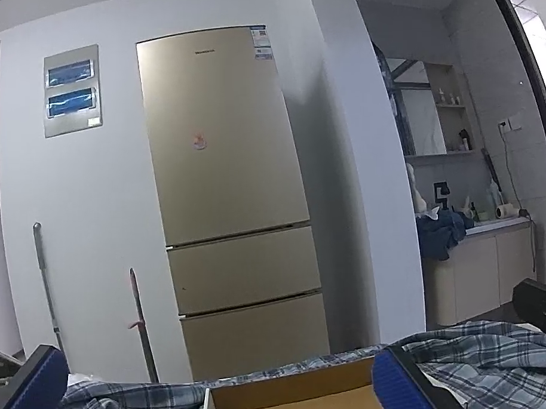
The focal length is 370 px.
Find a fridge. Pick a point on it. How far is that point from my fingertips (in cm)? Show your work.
Where the fingertips would meet: at (220, 337), depth ≈ 13.1 cm
Fridge: at (239, 240), depth ≈ 127.9 cm
Ahead = object depth − fingertip depth = 127.9 − 13.1 = 114.8 cm
Right of the fingertips ≈ 6.3 cm
Down from the fingertips ≈ -3.7 cm
Total distance = √(ahead² + right² + down²) = √(114.8² + 6.3² + (-3.7)²) = 115.0 cm
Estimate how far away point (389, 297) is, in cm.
137.5
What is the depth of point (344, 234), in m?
1.623
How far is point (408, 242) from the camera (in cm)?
138.2
